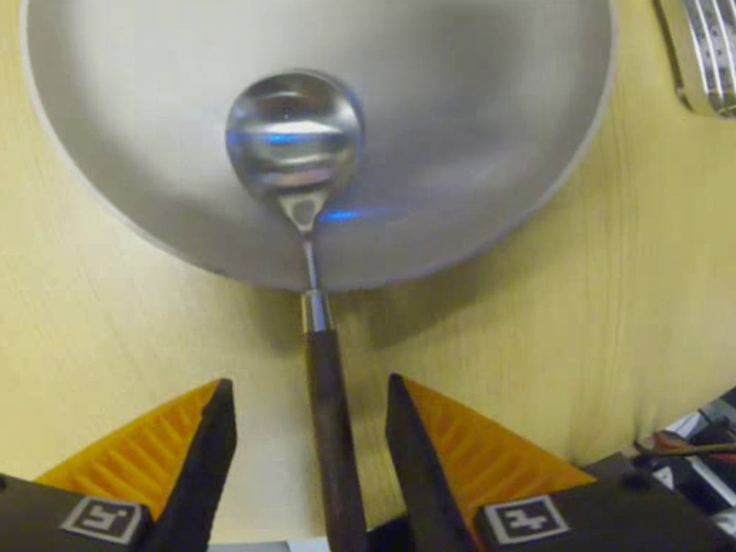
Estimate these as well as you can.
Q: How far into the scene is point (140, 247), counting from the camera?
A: Somewhere near 17 centimetres.
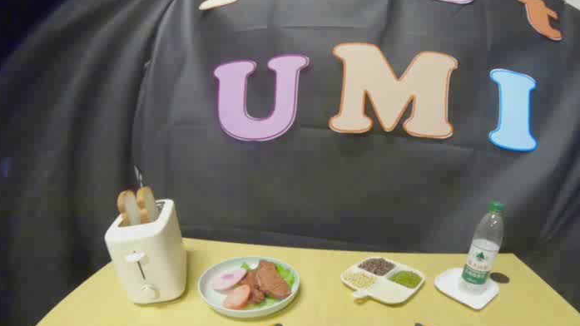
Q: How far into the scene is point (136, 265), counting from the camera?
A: Somewhere near 40 centimetres.
